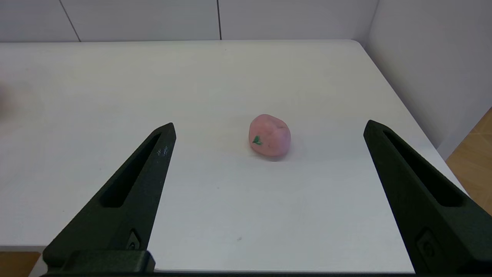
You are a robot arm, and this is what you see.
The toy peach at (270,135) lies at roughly 315 mm from the camera.
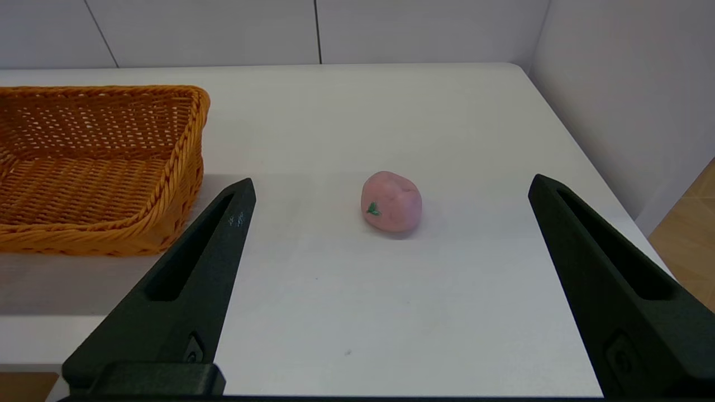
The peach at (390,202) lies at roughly 316 mm from the camera.
